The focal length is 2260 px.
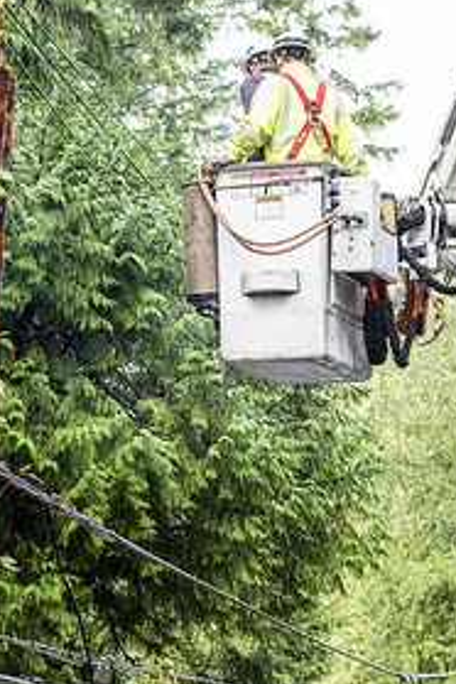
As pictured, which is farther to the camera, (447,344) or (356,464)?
(447,344)

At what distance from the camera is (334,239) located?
10.2 metres

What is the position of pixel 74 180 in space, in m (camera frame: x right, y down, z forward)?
(-1.23, -1.29, 18.26)

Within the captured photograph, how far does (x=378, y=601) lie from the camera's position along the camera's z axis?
65.6 meters

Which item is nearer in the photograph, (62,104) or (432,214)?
(432,214)

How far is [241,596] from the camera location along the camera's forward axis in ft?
62.9

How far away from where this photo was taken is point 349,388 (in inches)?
840

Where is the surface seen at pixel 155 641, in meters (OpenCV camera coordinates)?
(-0.64, 2.66, 19.99)

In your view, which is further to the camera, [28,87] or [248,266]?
[28,87]

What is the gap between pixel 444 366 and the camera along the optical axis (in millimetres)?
63985

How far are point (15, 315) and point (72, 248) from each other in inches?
37.4

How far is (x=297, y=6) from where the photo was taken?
46.6m

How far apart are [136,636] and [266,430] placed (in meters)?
2.63

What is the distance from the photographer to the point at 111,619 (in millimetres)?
19125

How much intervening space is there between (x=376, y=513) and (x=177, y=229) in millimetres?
3877

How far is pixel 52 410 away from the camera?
1776cm

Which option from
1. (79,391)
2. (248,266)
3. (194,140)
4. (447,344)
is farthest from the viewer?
(447,344)

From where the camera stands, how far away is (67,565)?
1806cm

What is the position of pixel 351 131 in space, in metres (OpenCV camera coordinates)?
(0.60, -1.02, 11.07)

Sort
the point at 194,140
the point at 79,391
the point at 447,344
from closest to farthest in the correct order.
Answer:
the point at 79,391
the point at 194,140
the point at 447,344

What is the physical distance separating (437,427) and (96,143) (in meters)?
45.7

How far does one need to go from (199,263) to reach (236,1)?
1369 inches

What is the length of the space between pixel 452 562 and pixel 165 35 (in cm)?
3730
